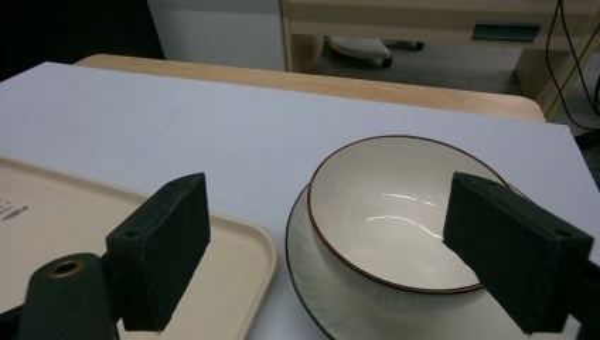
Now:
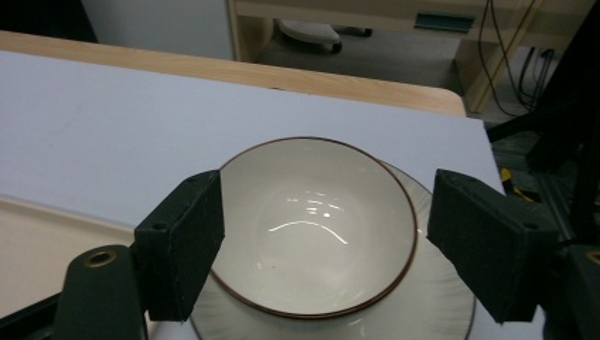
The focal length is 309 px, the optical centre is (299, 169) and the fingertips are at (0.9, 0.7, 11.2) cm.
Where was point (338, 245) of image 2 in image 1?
[432, 241]
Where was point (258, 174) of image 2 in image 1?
[353, 170]
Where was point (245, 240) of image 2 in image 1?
[338, 231]
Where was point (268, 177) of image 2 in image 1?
[362, 173]
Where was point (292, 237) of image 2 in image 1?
[384, 230]
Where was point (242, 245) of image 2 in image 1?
[336, 236]
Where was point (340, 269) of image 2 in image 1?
[436, 263]
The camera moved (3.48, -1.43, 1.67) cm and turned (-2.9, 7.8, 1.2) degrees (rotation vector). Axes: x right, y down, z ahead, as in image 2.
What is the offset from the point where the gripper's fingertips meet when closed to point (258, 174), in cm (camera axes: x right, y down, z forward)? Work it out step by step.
Same point in image 1: (353, 170)
Lens distortion: small
Corrected for the turn = (353, 170) rotated by (2.9, -7.8, -1.2) degrees = (310, 154)
Parallax in x = 310 − 258 = 52 px
Pixels from centre = 310 − 299 = 11 px
Depth = (focal length × move right − pixels from centre × move ahead) ÷ parallax = (309 × 3.48 − 11 × 1.67) ÷ 52 = (1075.32 − 18.37) ÷ 52 = 1056.95 ÷ 52 = 20.3 cm
Right of the camera = (x − centre x) × depth ÷ focal length = (258 − 299) × 20.3 ÷ 309 = -2.7 cm
Down from the camera = (y − centre y) × depth ÷ focal length = (174 − 169) × 20.3 ÷ 309 = 0.3 cm
Offset = (right, down, depth) − fingertips = (-2.7, 0.3, 20.3) − (0.9, 0.7, 11.2) = (-3.6, -0.4, 9.1) cm
If I closed now, would that point be between the fingertips? no
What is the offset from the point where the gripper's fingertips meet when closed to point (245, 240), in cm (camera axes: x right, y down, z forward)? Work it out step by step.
Same point in image 1: (338, 231)
Lens distortion: small
Corrected for the turn = (338, 231) rotated by (2.9, -7.8, -1.2) degrees = (297, 214)
Parallax in x = 297 − 245 = 52 px
Pixels from centre = 297 − 299 = -2 px
Depth = (focal length × move right − pixels from centre × move ahead) ÷ parallax = (309 × 3.48 − (-2) × 1.67) ÷ 52 = (1075.32 − (-3.34)) ÷ 52 = 1078.66 ÷ 52 = 20.7 cm
Right of the camera = (x − centre x) × depth ÷ focal length = (245 − 299) × 20.7 ÷ 309 = -3.6 cm
Down from the camera = (y − centre y) × depth ÷ focal length = (240 − 169) × 20.7 ÷ 309 = 4.8 cm
Offset = (right, down, depth) − fingertips = (-3.6, 4.8, 20.7) − (0.9, 0.7, 11.2) = (-4.5, 4.1, 9.5) cm
If I closed now, would that point be between the fingertips? no
